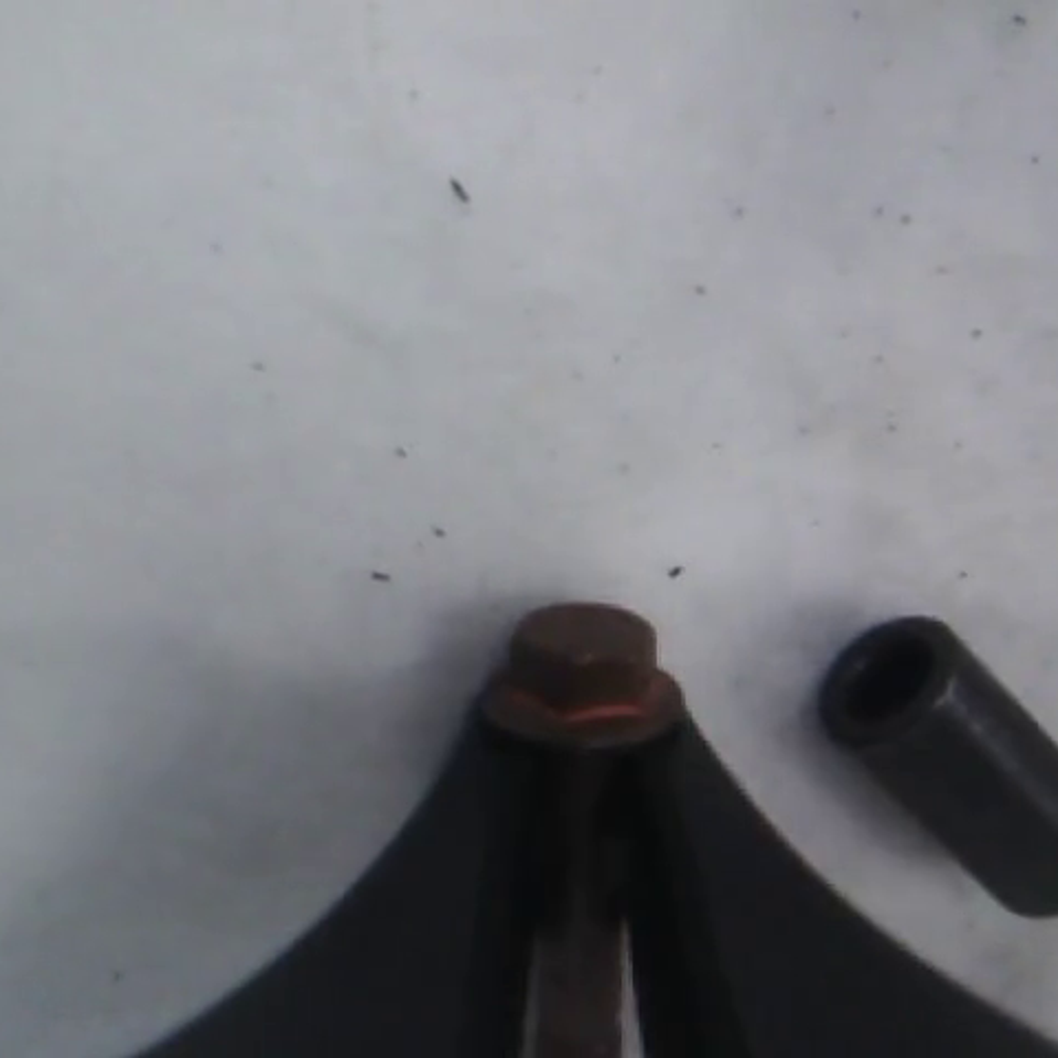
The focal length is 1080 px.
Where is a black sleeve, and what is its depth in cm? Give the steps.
Location: (970, 765)
Edges: (919, 823), (1028, 714)
Apparent size = sqrt((1028 - 919)^2 + (823 - 714)^2) = 154 px
Real size: about 1.7 cm
Distance from the camera = focal length * real size / apparent size = 1080 * 1.7 / 154 = 11.9 cm
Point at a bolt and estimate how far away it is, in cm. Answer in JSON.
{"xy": [580, 660], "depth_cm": 9.6}
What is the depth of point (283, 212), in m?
0.095
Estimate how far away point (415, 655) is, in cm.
10.7
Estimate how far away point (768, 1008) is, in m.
0.065
